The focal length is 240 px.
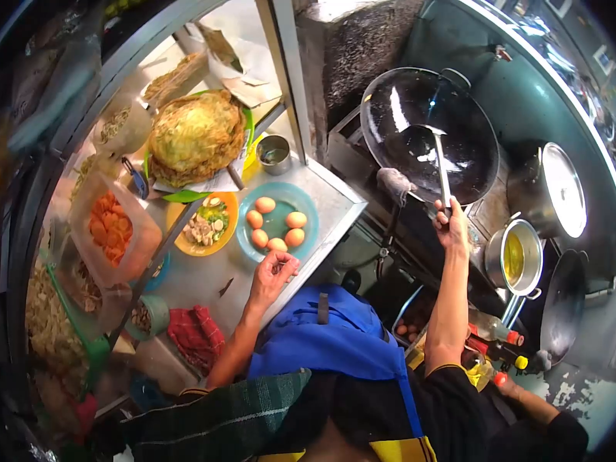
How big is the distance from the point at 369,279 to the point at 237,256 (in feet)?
2.886

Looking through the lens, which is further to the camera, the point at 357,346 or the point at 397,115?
the point at 397,115

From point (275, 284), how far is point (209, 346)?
0.341 meters

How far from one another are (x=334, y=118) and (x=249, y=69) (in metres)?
0.373

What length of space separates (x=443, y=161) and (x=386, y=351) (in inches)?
19.94

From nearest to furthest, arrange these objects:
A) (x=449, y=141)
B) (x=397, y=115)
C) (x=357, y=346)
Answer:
(x=357, y=346)
(x=397, y=115)
(x=449, y=141)

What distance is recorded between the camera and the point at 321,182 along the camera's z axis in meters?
0.651

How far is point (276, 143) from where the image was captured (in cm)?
65.3

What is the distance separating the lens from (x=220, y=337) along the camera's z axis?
59.3 centimetres

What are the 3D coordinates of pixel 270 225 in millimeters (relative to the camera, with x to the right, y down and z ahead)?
(-99, -14, 629)

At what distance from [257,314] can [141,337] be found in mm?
483

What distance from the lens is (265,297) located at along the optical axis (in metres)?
0.439

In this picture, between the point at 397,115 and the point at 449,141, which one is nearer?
the point at 397,115

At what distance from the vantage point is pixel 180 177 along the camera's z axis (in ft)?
1.065

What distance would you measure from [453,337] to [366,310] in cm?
25.3

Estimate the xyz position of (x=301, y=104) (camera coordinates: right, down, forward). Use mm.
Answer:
(-9, -222, 374)

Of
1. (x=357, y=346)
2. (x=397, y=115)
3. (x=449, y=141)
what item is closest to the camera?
(x=357, y=346)

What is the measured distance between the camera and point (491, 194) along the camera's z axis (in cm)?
62.4

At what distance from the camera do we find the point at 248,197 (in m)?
0.620

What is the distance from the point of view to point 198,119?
289 mm

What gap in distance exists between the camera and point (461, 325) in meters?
0.353

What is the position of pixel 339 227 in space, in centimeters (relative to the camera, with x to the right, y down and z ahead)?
(8.5, -1.0, 62.9)
